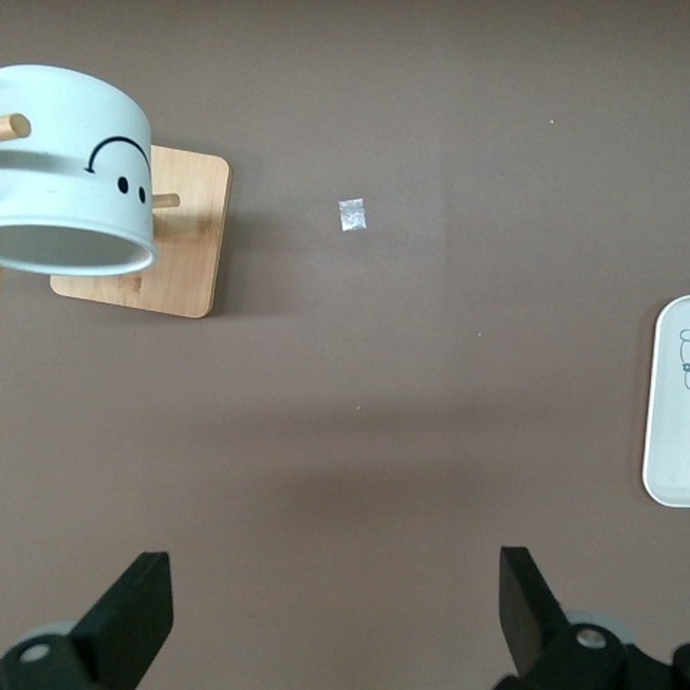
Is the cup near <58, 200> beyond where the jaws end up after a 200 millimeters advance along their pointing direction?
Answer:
no
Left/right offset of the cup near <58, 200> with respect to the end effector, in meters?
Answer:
0.145 meters left
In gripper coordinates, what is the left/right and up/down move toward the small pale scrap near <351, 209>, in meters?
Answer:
0.013 meters left, 0.169 meters up
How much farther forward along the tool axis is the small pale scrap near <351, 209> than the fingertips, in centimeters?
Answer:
about 40.9 centimeters
